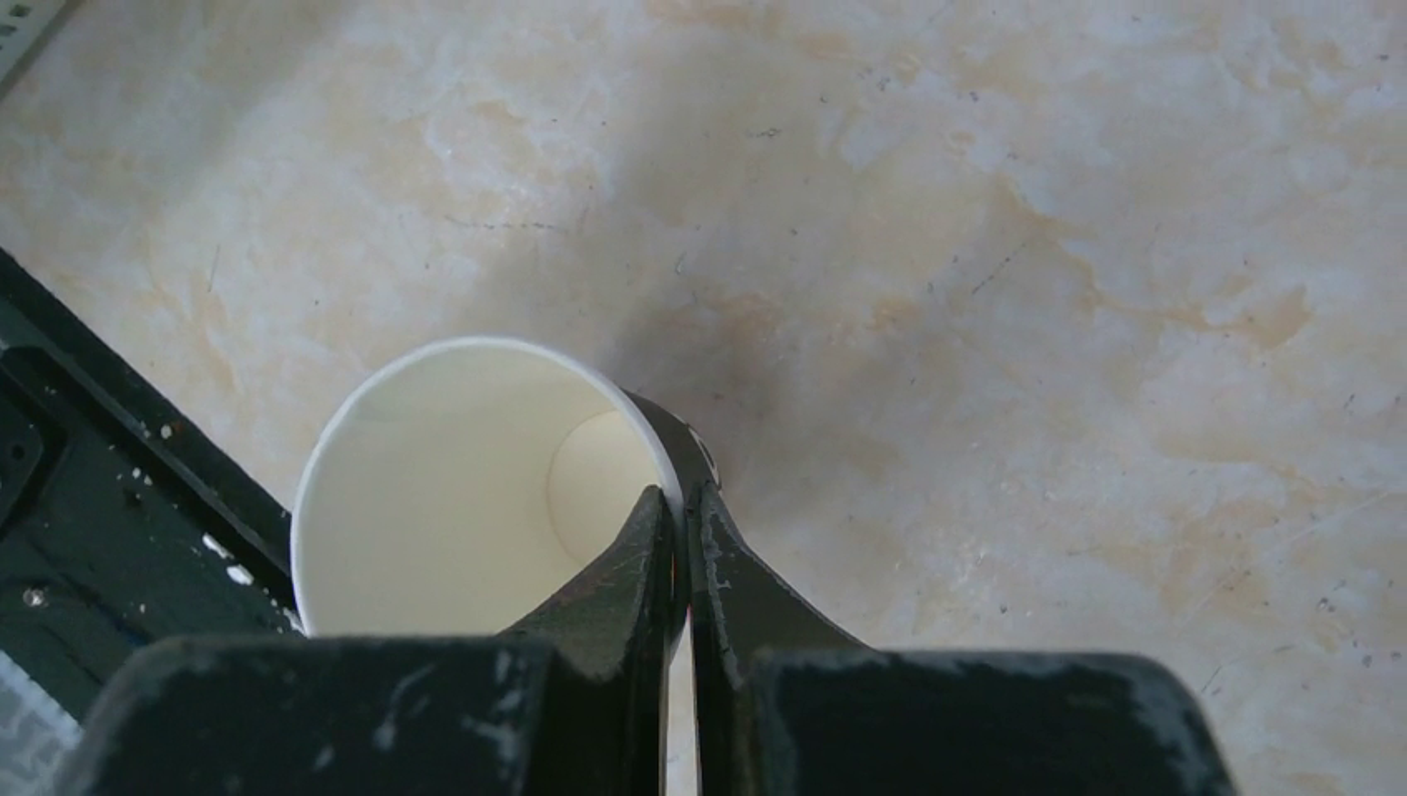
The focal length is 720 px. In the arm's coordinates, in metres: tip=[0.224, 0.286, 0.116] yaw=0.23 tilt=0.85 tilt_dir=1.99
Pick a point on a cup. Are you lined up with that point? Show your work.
Cup: at (465, 481)
Where the gripper would land, going straight down: (749, 451)
Error right in the image ≈ -0.064 m
Error up in the image ≈ -0.002 m
Image right, in the arm's axes = (cos(yaw), sin(yaw)) = (cos(0.23), sin(0.23)) = (0.974, 0.228)
Image up, in the arm's axes = (-sin(yaw), cos(yaw)) = (-0.228, 0.974)
Move = error right × image right + error up × image up = -0.064 × (0.974, 0.228) + (-0.002) × (-0.228, 0.974) = (-0.062, -0.017) m
Goal = tip + move = (0.224, 0.286) + (-0.062, -0.017) = (0.162, 0.269) m
Distance to move = √((-0.062)² + (-0.017)²) = 0.064 m
Lined up (within 0.02 m)? 0.064 ≥ 0.02, so no
